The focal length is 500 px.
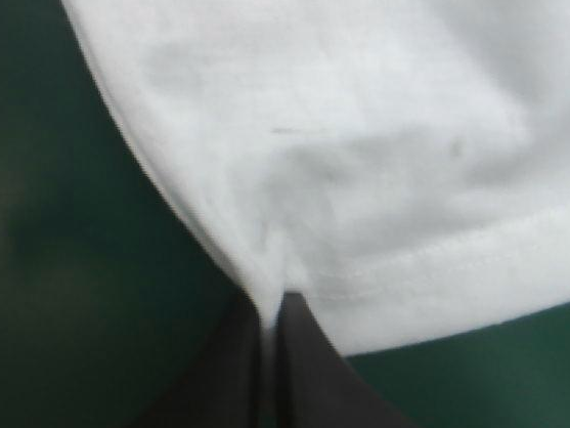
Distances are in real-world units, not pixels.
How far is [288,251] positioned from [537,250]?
6.3 centimetres

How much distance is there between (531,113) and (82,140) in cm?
10.3

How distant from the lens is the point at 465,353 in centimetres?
13.3

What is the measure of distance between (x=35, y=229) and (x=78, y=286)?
16 mm

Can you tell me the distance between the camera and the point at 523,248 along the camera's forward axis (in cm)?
12.9

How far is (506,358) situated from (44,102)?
0.127 meters

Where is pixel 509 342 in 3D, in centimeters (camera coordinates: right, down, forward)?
(5.7, 3.3, 13.4)

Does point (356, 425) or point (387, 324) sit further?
point (387, 324)

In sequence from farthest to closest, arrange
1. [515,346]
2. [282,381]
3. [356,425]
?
[515,346] → [282,381] → [356,425]

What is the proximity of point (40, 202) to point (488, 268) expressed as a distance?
0.350 ft

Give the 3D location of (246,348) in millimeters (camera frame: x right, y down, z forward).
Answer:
(-7, 24, 90)

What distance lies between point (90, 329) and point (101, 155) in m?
0.044

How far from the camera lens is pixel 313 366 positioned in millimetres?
85

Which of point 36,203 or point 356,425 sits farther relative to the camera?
point 36,203

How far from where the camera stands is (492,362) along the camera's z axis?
5.33 inches

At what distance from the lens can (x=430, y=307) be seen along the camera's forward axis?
4.96 inches

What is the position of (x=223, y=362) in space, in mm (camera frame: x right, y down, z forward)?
(-10, 25, 85)

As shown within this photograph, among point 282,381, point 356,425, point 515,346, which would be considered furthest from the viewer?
point 515,346

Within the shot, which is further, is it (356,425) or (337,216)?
(337,216)

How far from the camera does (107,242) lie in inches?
4.58

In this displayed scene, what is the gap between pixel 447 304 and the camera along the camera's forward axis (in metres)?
0.127

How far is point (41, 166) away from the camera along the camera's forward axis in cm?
10.8

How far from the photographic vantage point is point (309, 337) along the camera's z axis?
3.73 inches
